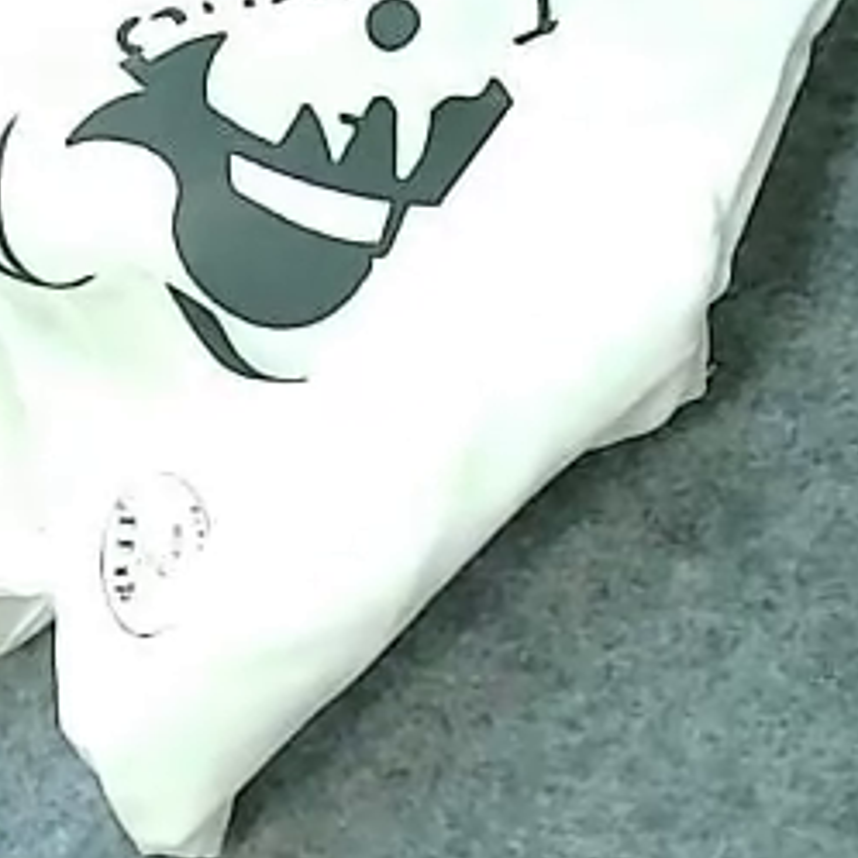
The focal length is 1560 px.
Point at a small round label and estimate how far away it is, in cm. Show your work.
Position in the image: (160, 522)
Edge pixels: (121, 626), (177, 481)
Span in pixels = sqrt((177 - 121)^2 + (626 - 481)^2) = 155 px
Physical span: about 2.4 cm
Distance = focal length * physical span / span in pixels = 1560 * 2.4 / 155 = 24.2 cm
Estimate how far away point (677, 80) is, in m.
0.230
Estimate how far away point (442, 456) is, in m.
0.229
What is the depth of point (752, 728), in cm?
24.1
